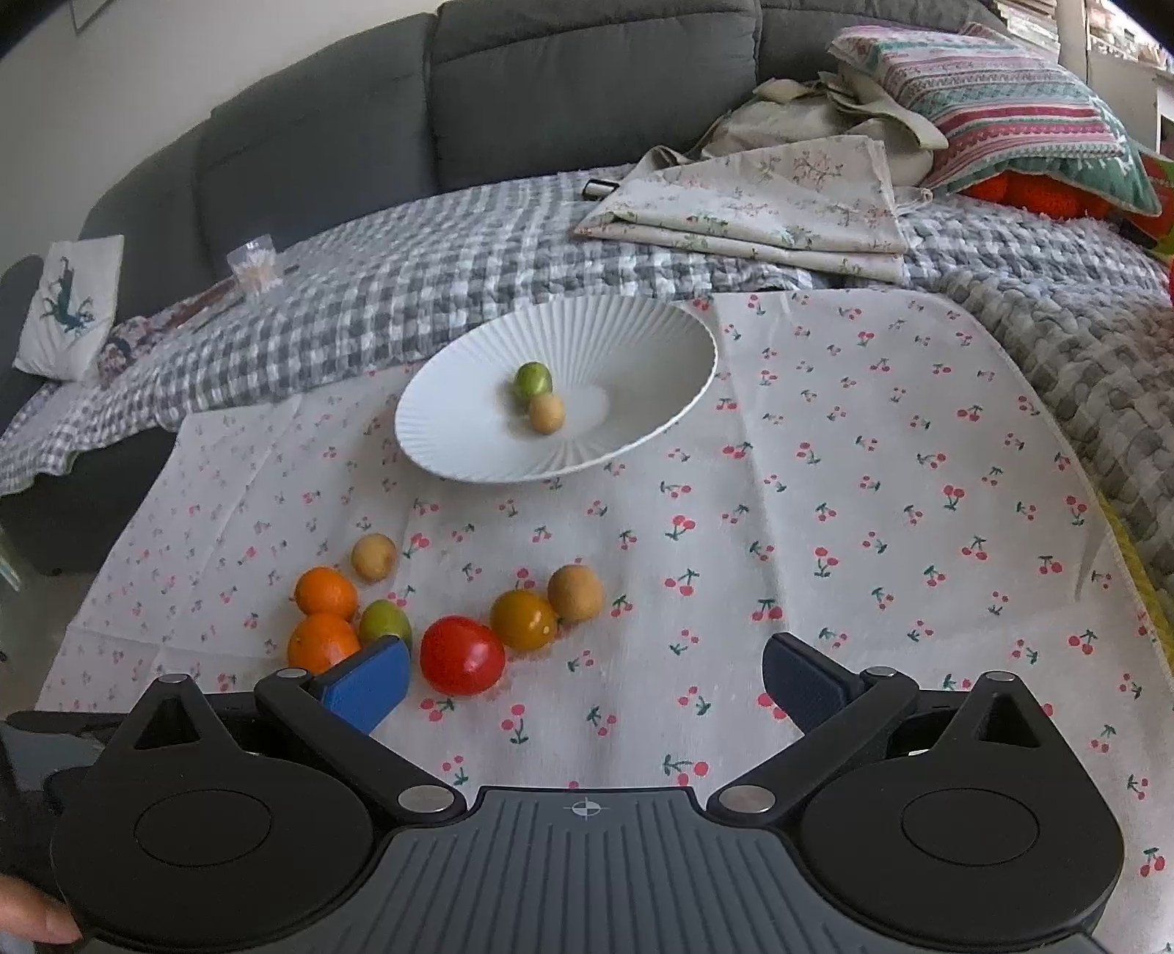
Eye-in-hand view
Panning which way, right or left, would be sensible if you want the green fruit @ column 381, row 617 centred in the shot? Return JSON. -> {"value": "left"}
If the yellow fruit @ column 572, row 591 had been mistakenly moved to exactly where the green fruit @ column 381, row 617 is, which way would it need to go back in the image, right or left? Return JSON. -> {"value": "right"}
